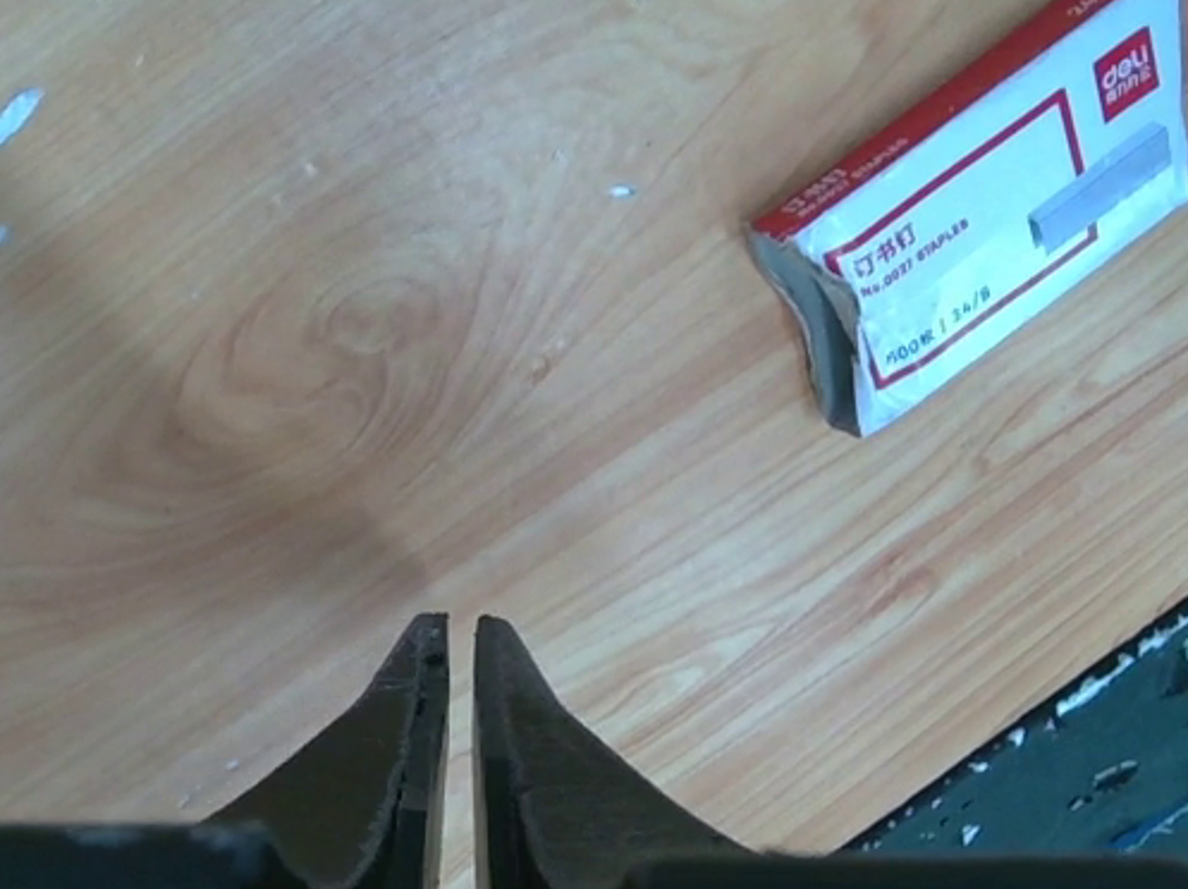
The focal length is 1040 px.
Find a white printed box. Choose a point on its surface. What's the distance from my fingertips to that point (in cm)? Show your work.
Where the fingertips would meet: at (458, 635), depth ≈ 14.9 cm
White printed box: at (1002, 192), depth ≈ 15.2 cm
Forward = object depth - fingertip depth = 15.2 - 14.9 = 0.3 cm
Right of the fingertips ≈ 8.0 cm
Down from the fingertips ≈ -6.5 cm
Distance = sqrt(forward^2 + right^2 + down^2) = sqrt(0.3^2 + 8.0^2 + (-6.5)^2) = 10.3 cm
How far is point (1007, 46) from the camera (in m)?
0.151
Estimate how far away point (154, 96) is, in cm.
12.1
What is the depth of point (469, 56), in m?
0.130
